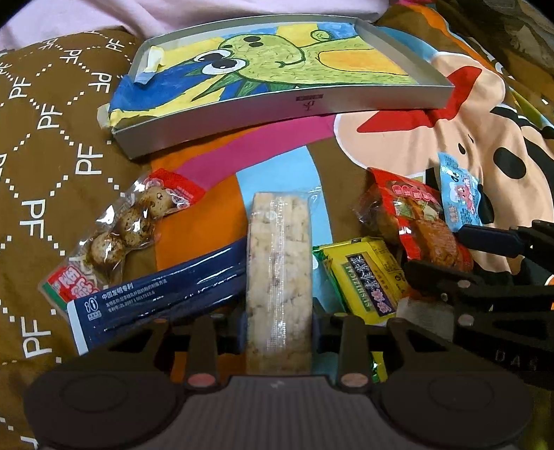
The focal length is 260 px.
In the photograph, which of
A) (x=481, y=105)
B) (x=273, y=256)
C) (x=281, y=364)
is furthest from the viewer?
(x=481, y=105)

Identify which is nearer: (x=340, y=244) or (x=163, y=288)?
(x=163, y=288)

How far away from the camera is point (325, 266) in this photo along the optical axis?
0.569 ft

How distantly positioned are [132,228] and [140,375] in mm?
141

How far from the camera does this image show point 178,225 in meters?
0.185

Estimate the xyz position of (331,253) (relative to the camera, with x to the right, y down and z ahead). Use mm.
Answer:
(38, 20, 179)

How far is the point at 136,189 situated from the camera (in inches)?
7.80

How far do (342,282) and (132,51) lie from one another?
38.8 centimetres

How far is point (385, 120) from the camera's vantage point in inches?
9.08

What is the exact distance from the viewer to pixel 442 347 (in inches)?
2.53

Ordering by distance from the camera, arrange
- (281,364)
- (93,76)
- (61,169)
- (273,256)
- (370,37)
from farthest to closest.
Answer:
(370,37) > (93,76) > (61,169) > (273,256) > (281,364)

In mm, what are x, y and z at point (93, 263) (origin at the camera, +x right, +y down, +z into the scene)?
(-136, 26, 156)

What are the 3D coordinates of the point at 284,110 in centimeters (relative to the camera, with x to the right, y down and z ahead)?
(0.7, -9.9, 21.0)

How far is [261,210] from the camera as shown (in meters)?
0.149

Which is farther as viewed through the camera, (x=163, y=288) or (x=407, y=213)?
(x=407, y=213)

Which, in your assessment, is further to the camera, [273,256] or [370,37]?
[370,37]

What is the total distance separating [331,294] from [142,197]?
0.160m

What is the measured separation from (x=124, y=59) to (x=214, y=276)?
1.008 ft

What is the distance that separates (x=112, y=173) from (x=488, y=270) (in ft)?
1.106

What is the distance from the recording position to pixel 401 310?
130mm

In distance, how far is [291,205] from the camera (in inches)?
5.98

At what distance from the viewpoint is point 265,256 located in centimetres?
13.6

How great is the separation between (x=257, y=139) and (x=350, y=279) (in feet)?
0.450
